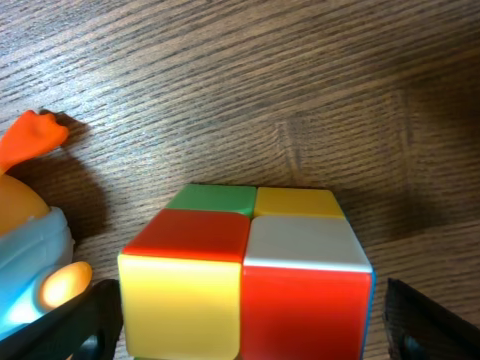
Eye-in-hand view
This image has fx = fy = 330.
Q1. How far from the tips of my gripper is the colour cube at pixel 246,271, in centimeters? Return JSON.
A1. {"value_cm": 3.7}

